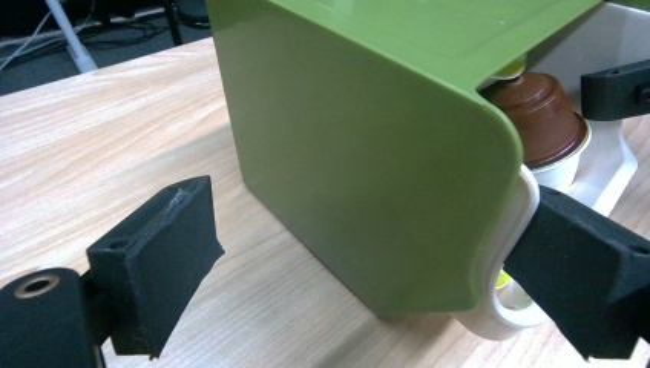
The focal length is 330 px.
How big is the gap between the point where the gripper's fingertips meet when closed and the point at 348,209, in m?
0.02

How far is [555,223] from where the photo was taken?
7.0 cm

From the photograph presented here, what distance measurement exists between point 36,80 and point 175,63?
149.9 centimetres

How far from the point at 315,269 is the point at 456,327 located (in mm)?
78

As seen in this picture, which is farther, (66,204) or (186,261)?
(66,204)

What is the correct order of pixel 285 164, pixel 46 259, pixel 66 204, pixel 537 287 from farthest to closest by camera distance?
pixel 66 204 > pixel 46 259 > pixel 285 164 > pixel 537 287

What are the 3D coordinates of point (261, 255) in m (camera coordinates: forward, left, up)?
(0.188, 0.035, -0.041)

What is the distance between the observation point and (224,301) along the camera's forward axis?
16.9cm

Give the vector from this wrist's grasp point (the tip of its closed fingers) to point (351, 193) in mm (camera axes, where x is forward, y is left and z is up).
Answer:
(15, 0, 3)

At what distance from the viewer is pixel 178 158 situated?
23.7cm

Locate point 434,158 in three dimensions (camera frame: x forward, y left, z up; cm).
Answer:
(8.8, -3.0, 0.7)

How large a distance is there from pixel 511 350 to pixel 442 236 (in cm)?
10.3

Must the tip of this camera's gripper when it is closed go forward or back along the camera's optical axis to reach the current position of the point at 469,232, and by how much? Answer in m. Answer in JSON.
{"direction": "back", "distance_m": 0.026}

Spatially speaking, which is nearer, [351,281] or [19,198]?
[351,281]

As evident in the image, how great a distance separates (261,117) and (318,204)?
0.05 m

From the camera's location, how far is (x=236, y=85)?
15.8 cm

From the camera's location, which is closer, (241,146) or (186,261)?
(186,261)

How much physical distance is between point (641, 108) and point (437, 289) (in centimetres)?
12.9

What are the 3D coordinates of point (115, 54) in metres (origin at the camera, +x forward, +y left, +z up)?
(1.495, 0.943, 0.586)

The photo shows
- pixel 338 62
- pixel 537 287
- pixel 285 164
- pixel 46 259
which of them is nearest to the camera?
pixel 537 287

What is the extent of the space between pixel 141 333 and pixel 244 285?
0.12 m

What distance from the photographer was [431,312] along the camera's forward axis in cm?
12.7

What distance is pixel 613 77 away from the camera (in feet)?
0.47

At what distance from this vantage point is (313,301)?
172 millimetres

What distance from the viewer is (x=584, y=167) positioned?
0.19 meters

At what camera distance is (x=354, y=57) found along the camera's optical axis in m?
0.09

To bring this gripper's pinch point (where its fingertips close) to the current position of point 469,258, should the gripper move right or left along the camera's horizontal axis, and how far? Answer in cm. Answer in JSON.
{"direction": "right", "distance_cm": 2.9}
